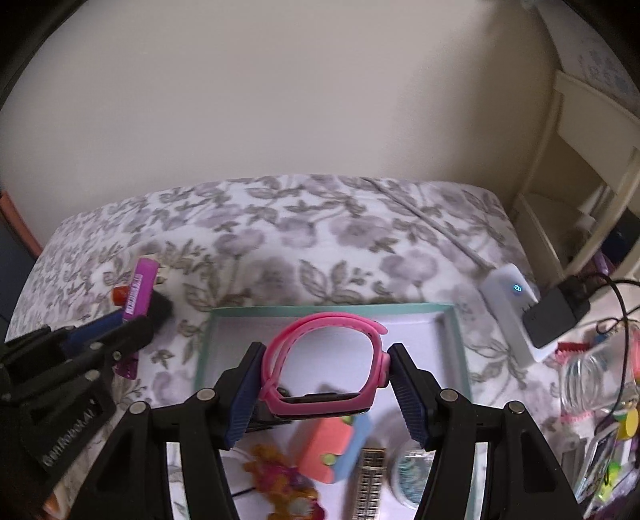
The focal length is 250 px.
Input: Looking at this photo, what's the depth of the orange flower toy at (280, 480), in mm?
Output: 125 mm.
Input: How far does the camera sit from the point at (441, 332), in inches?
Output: 8.5 in.
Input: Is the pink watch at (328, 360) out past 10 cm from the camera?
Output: Yep.
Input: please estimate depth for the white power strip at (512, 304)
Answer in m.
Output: 0.198 m.
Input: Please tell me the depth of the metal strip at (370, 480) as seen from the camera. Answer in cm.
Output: 13.6 cm.
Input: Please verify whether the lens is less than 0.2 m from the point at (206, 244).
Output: Nope.
